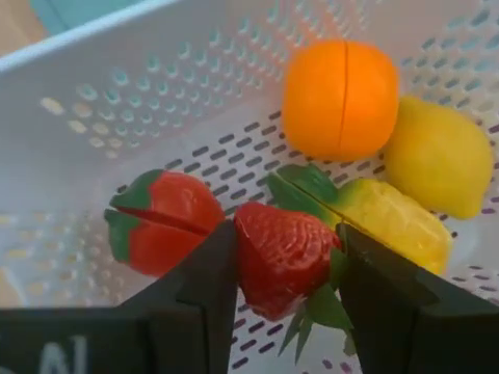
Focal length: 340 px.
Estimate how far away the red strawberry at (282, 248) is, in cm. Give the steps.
True size ~ 3.1 cm
Edges: (268, 319), (291, 211)
Apparent size = sqrt((291 - 268)**2 + (319 - 211)**2) = 110 px
Distance from the camera = focal length * true size / apparent size = 340 * 3.1 / 110 = 9.6 cm
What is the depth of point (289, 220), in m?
0.094
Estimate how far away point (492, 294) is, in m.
0.136
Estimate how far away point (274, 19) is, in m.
0.118
